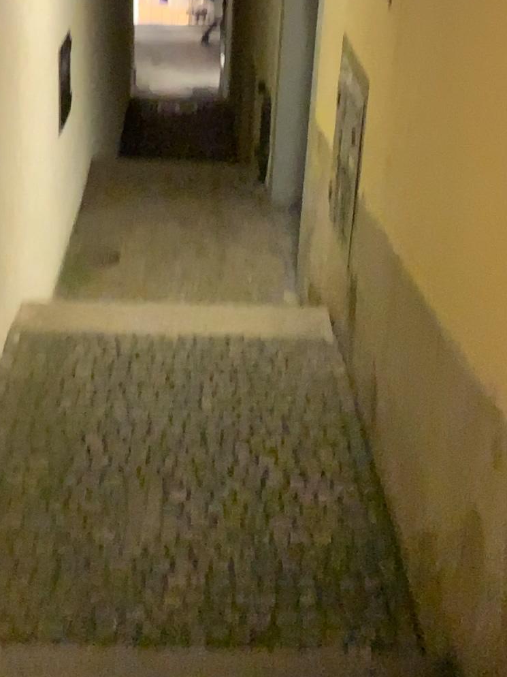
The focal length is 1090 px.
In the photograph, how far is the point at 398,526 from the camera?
3308mm

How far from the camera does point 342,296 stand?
461cm

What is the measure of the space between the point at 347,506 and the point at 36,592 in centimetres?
103

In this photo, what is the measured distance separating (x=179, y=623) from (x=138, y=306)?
7.05ft

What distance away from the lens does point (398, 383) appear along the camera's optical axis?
3.35m

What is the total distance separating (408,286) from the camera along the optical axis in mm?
3227

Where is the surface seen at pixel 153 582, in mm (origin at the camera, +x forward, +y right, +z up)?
(3011, -273, -662)

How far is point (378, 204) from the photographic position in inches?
150

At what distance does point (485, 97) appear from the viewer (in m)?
2.46

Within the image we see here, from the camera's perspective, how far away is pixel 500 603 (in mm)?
2241

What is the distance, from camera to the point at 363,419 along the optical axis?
12.8 feet

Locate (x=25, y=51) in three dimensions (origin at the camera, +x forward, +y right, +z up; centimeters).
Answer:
(438, -93, 117)

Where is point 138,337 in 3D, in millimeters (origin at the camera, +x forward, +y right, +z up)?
(4452, -472, 5)

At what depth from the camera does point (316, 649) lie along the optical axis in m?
2.69
